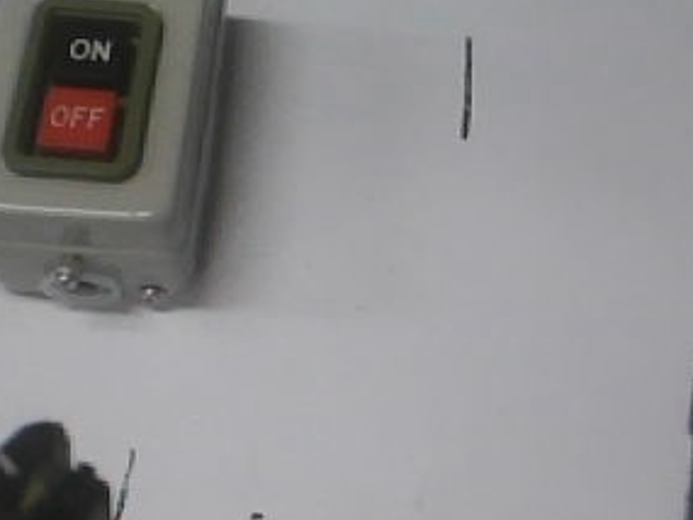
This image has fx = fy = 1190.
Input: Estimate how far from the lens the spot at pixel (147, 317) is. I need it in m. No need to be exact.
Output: 0.33 m.
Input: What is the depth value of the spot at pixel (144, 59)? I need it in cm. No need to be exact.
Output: 30 cm.
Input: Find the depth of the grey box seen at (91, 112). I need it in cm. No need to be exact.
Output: 30 cm.
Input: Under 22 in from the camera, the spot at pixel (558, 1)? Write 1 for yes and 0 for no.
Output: 1
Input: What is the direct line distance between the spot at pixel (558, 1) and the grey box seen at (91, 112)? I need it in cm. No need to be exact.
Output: 17 cm.
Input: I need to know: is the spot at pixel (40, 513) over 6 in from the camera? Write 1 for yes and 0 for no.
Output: 0
